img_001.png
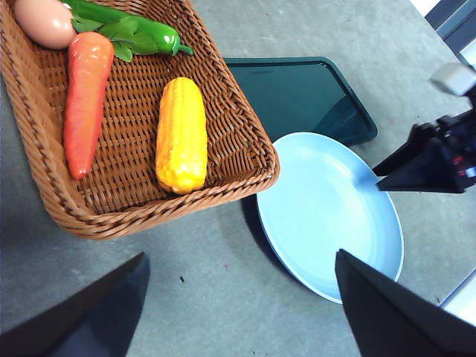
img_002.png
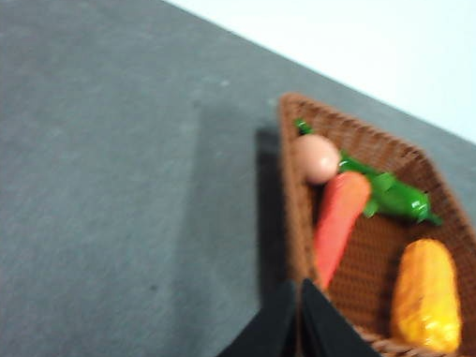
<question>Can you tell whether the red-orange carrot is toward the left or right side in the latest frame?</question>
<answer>right</answer>
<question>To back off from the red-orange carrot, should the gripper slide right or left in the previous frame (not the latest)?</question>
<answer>right</answer>
